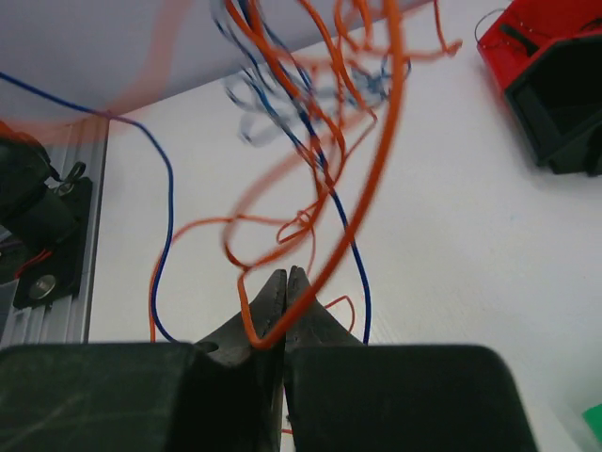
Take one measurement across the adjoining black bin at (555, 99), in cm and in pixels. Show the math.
Physical size ~ 12.6 cm
Edges: (553, 45), (553, 170)
Size in pixels = 170 - 45 = 125 px
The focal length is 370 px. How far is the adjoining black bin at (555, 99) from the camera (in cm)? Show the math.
Depth = focal length * physical size / size in pixels = 370 * 12.6 / 125 = 37.3 cm
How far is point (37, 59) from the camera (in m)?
0.571
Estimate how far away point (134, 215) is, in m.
0.460
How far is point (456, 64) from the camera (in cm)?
52.0
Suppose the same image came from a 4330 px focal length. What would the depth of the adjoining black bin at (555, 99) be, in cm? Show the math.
Depth = focal length * physical size / size in pixels = 4330 * 12.6 / 125 = 436.5 cm
